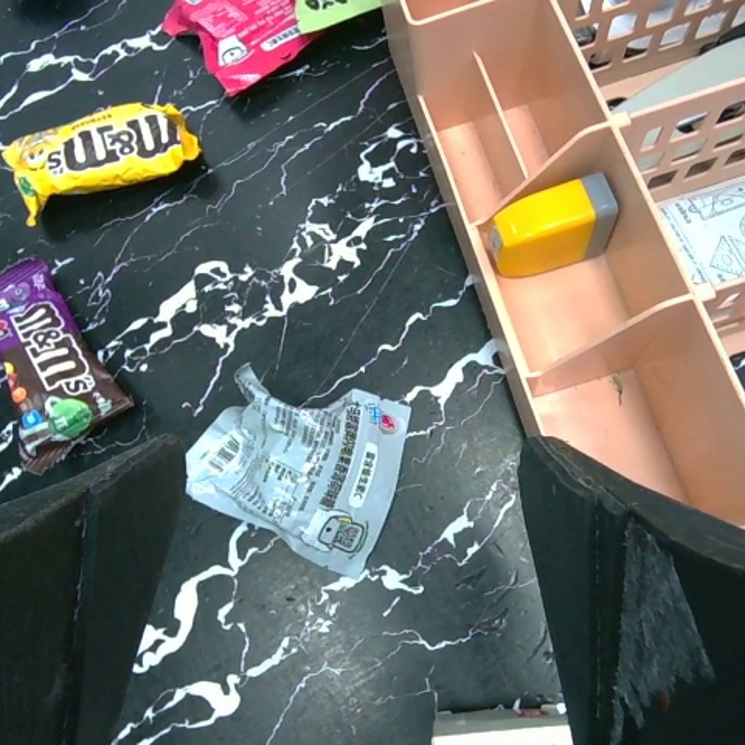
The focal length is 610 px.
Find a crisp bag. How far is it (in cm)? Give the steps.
Position in the image: (311, 474)
Edge pixels: (210, 427), (391, 496)
Span in the image = sqrt((391 - 210)^2 + (496 - 427)^2) = 194 px
Real span: about 9.5 cm
Depth = focal length * real span / span in the image = 610 * 9.5 / 194 = 29.9 cm
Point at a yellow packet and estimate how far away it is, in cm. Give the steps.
Position in the image: (131, 143)
Edge pixels: (17, 185), (184, 121)
Span in the image = sqrt((184 - 17)^2 + (185 - 121)^2) = 179 px
Real span: about 10.4 cm
Depth = focal length * real span / span in the image = 610 * 10.4 / 179 = 35.4 cm
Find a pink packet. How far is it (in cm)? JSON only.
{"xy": [252, 38], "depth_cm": 38.0}
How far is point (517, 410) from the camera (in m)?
0.303
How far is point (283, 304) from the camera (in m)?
0.340
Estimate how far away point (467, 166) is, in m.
0.337
